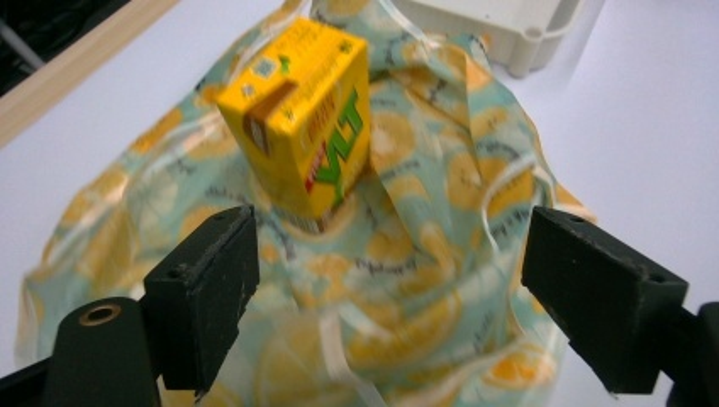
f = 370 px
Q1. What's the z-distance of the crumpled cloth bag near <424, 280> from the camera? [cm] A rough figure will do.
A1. 17 cm

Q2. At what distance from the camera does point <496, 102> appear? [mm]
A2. 219 mm

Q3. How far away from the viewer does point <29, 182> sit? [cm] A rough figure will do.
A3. 28 cm

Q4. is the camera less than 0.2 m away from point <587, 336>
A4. yes

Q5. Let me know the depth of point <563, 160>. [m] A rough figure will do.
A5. 0.26 m

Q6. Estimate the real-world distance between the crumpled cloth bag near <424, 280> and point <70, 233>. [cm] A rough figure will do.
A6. 21 cm

